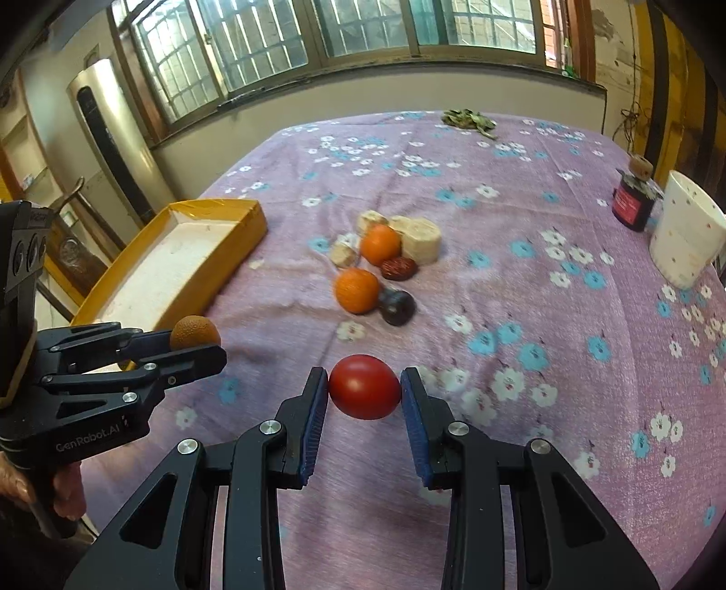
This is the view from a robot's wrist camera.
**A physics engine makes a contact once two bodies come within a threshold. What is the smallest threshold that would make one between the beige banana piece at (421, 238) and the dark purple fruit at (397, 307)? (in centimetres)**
3.9

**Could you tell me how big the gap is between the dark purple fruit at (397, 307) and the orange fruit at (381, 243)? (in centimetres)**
3.7

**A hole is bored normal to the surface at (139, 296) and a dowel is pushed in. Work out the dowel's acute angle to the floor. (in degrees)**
87

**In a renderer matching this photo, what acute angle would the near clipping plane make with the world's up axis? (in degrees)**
49

